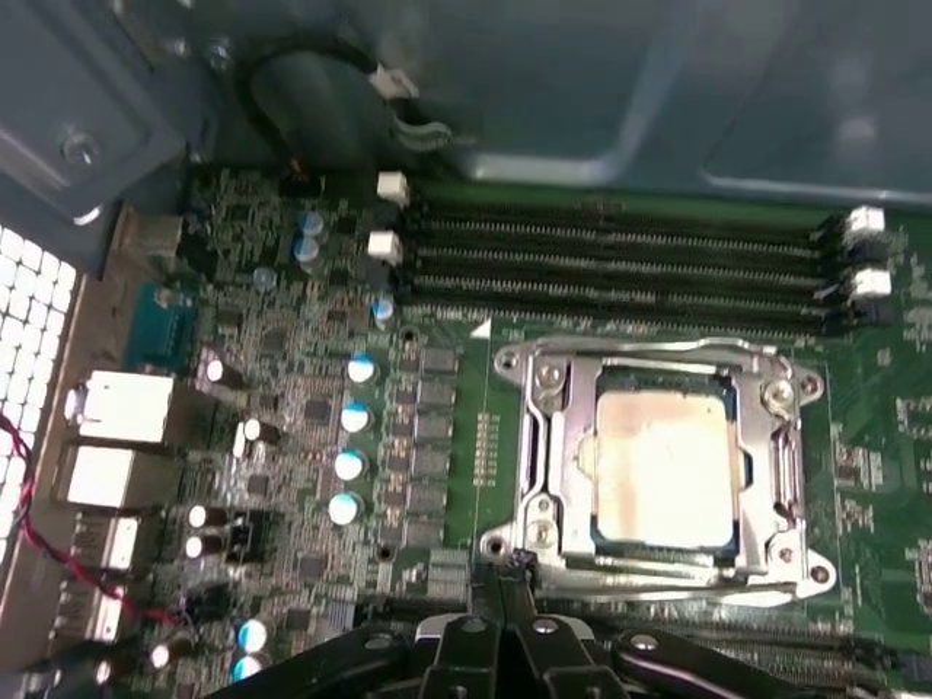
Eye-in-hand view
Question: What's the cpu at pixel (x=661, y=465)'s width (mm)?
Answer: Just about 48 mm.

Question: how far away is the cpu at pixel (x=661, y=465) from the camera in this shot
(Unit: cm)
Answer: I'd estimate 16.7 cm.

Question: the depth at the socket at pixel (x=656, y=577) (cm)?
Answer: Looks like 16.5 cm.

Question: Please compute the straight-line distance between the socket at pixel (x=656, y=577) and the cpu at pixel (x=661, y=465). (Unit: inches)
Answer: roughly 1.3 in

